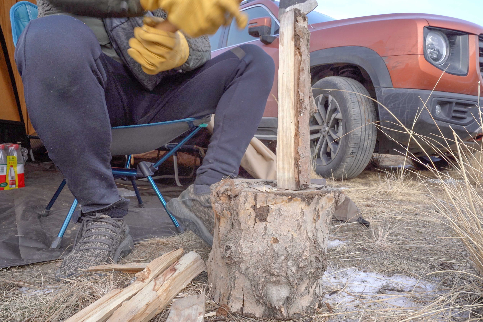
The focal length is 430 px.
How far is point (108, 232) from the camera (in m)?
1.09
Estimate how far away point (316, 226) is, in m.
0.88
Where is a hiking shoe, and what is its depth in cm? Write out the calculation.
Pixel: (96, 244)
Edges: (56, 274), (125, 223)
Size in pixels = √((125 − 56)² + (274 − 223)²) = 86 px
True size ≈ 21.1 cm
Depth = focal length × true size ÷ size in pixels = 430 × 21.1 ÷ 86 = 105.5 cm
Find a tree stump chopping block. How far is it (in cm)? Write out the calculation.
Pixel: (269, 247)
Edges: (260, 317), (275, 182)
Size in pixels = √((275 − 260)² + (317 − 182)²) = 136 px
True size ≈ 27.2 cm
Depth = focal length × true size ÷ size in pixels = 430 × 27.2 ÷ 136 = 86.0 cm
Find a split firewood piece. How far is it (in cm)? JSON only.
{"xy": [100, 311], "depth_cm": 78.3}
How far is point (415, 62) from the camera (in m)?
1.92
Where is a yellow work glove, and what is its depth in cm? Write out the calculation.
Pixel: (158, 47)
Edges: (129, 38), (186, 59)
Size in pixels = √((186 − 129)² + (59 − 38)²) = 61 px
True size ≈ 15.1 cm
Depth = focal length × true size ÷ size in pixels = 430 × 15.1 ÷ 61 = 106.4 cm
